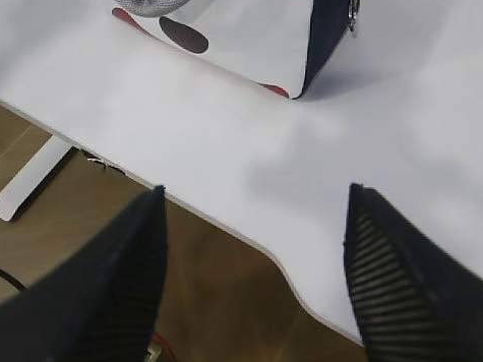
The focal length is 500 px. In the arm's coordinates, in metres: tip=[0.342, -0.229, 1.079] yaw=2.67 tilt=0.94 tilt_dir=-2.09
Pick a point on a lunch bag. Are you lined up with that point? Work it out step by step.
Lunch bag: at (268, 24)
Going straight down, the gripper lands at: (222, 339)
Error right in the image ~ 0.030 m
Error up in the image ~ 0.233 m
Image right, in the arm's axes = (cos(yaw), sin(yaw)) = (cos(2.67), sin(2.67)) = (-0.891, 0.454)
Image up, in the arm's axes = (-sin(yaw), cos(yaw)) = (-0.454, -0.891)
Move = error right * image right + error up * image up = 0.030 * (-0.891, 0.454) + 0.233 * (-0.454, -0.891) = (-0.133, -0.194) m
Target = tip + move = (0.342, -0.229) + (-0.133, -0.194) = (0.209, -0.423) m
Length of the move = sqrt((-0.133)**2 + (-0.194)**2) = 0.235 m
Lined up (within 0.02 m)? 0.235 >= 0.02, so no
